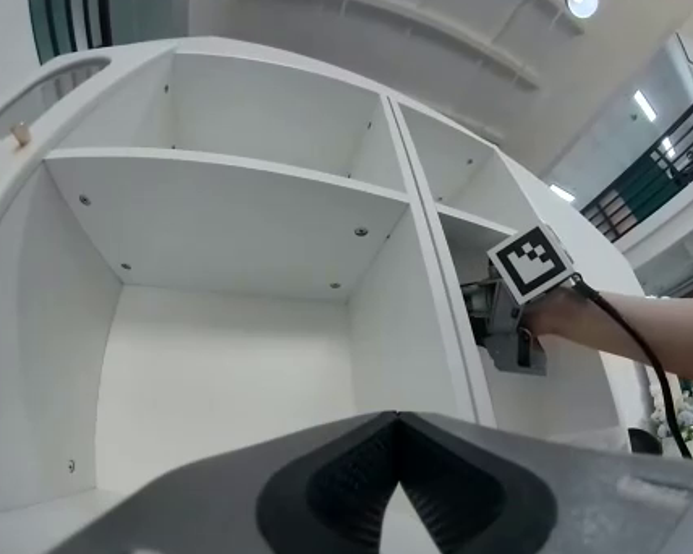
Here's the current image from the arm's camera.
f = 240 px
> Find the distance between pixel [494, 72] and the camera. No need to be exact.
2.7 m.
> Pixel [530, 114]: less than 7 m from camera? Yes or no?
yes
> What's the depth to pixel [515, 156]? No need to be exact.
Roughly 3.3 m from the viewpoint.
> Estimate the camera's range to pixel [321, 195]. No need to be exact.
Approximately 0.2 m.
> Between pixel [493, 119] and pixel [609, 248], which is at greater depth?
Probably pixel [493, 119].
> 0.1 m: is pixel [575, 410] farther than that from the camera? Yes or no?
yes
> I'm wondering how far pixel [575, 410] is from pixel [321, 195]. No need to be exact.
They're about 0.5 m apart.
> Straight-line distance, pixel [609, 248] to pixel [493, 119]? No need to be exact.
Around 3.3 m.
